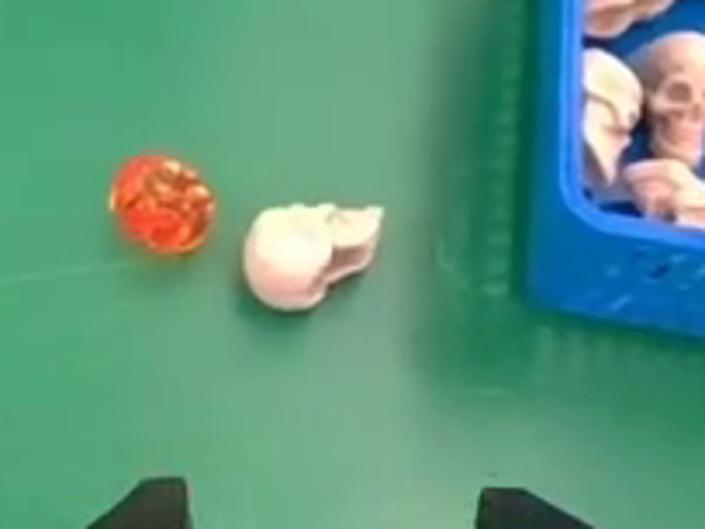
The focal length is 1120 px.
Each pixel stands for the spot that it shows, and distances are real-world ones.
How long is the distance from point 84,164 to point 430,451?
10.5 cm

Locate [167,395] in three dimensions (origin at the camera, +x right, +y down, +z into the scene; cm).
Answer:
(-4.1, 2.9, 23.8)

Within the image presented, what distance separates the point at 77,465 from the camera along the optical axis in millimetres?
226

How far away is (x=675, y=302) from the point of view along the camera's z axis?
24.6 centimetres

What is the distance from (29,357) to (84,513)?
3.7 centimetres

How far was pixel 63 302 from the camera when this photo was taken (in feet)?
0.800

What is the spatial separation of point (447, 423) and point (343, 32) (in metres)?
0.109

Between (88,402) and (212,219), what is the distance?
54 mm

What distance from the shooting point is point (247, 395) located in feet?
0.793

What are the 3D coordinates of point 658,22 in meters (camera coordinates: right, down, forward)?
(0.079, -0.063, 0.307)

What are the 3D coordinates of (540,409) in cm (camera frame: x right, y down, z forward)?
(4.1, 3.3, 25.5)

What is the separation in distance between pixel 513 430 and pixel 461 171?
2.68 inches

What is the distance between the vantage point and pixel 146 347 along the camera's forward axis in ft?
0.796

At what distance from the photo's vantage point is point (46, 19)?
0.920 feet

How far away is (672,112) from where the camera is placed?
0.280 metres

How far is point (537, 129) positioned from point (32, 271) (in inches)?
5.19

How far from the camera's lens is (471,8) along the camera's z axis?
0.308 meters

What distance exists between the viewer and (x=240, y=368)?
9.63 inches
